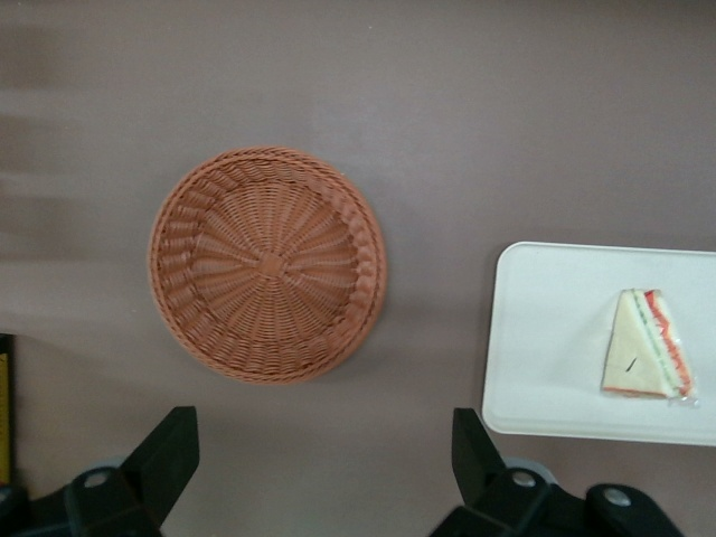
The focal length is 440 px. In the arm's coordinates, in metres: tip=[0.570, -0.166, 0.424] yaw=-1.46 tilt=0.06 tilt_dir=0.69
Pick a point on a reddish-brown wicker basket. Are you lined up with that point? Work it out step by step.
Reddish-brown wicker basket: at (269, 264)
Going straight down, the gripper lands at: (360, 281)
Error right in the image ≈ -0.120 m
Error up in the image ≈ 0.020 m
Image right, in the arm's axes = (cos(yaw), sin(yaw)) = (cos(-1.46), sin(-1.46)) = (0.111, -0.994)
Image up, in the arm's axes = (-sin(yaw), cos(yaw)) = (0.994, 0.111)
Move = error right × image right + error up × image up = -0.120 × (0.111, -0.994) + 0.020 × (0.994, 0.111) = (0.007, 0.121) m
New position = tip + move = (0.570, -0.166) + (0.007, 0.121) = (0.577, -0.045) m
Length of the move = √(0.007² + 0.121²) = 0.121 m
Lined up (within 0.02 m)? 0.121 ≥ 0.02, so no
